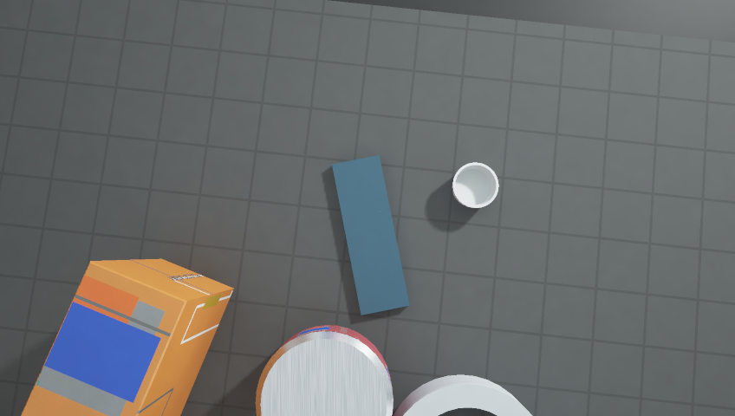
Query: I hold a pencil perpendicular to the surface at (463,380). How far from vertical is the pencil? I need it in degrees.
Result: ~89°.
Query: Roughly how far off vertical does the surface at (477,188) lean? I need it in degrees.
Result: ~90°.
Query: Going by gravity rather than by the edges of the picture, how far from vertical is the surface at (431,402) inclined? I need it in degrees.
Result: ~90°.
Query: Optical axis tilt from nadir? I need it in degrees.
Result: ~5°.
